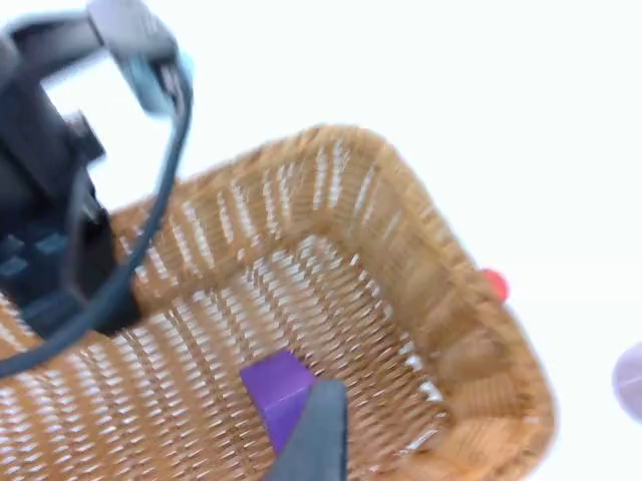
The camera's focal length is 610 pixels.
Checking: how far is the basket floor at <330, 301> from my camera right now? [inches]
About 18.0 inches
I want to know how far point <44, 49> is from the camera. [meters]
About 0.241 meters
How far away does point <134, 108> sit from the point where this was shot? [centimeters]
About 50.9 centimeters
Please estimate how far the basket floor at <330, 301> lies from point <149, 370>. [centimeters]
About 13.9 centimeters
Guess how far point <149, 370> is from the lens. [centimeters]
About 43.6 centimeters
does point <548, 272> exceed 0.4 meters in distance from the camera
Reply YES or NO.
YES
